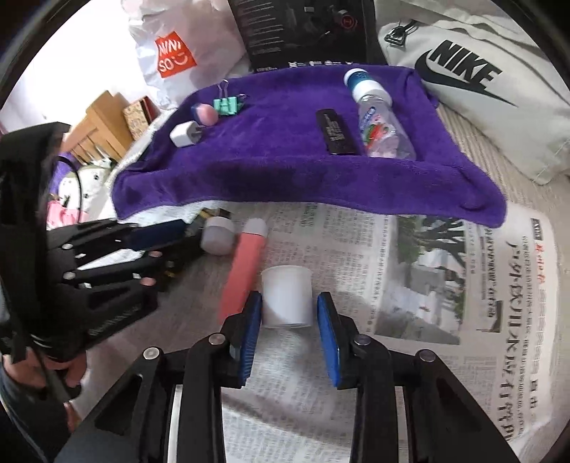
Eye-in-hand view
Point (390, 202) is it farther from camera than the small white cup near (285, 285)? Yes.
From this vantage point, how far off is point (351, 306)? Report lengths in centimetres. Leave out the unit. 12.4
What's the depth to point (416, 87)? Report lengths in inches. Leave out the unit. 6.6
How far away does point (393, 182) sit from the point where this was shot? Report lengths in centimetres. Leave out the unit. 12.6
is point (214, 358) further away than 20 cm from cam No.
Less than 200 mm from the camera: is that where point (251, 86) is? No.
